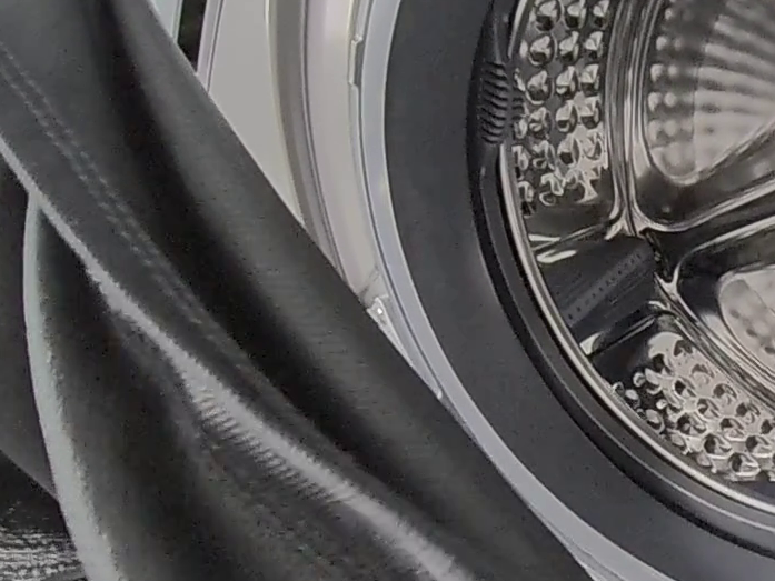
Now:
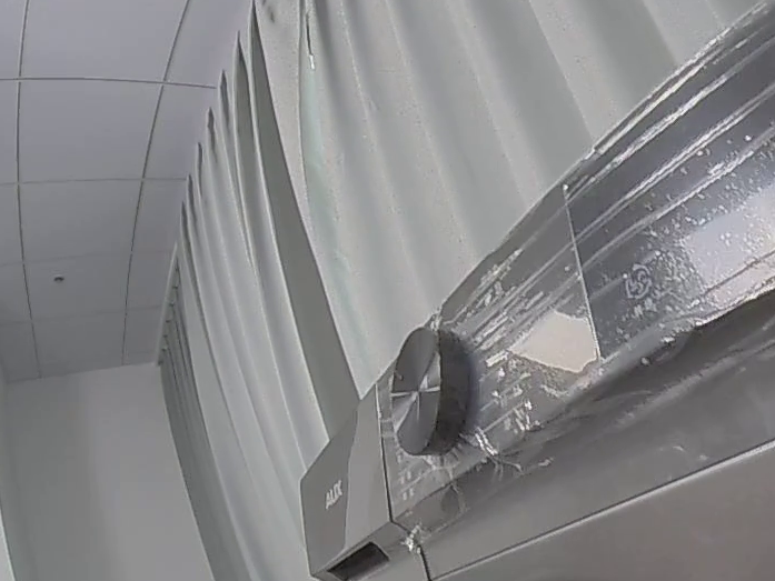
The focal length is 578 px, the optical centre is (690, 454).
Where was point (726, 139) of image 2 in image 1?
out of view
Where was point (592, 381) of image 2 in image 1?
out of view
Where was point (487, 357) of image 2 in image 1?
out of view
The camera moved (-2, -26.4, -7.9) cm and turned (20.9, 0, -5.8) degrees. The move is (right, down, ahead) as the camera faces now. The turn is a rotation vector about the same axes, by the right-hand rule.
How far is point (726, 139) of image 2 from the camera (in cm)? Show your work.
In image 1: out of view, so can't triangulate
Depth by eye ≈ 15.6 cm
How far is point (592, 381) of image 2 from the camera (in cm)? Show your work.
In image 1: out of view, so can't triangulate
Depth by eye ≈ 19.3 cm
